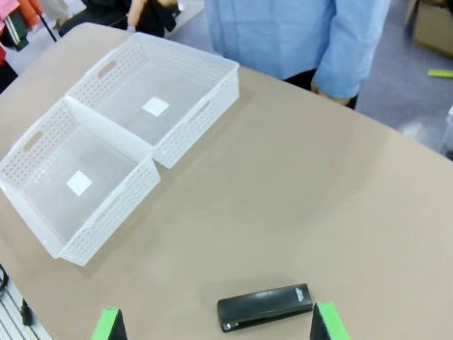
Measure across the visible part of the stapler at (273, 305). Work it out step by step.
Real size ~ 11.3 cm
Edges: (217, 317), (310, 298)
Size in the image = sqrt((310 - 217)**2 + (317 - 298)**2) = 95 px
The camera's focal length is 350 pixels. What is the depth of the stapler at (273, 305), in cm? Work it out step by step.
Distance from the camera = focal length * real size / size in the image = 350 * 11.3 / 95 = 41.6 cm
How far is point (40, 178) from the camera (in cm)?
64.7
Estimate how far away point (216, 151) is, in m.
0.572
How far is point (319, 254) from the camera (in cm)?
45.6
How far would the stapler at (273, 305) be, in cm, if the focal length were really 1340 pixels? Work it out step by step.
Distance from the camera = focal length * real size / size in the image = 1340 * 11.3 / 95 = 159.4 cm
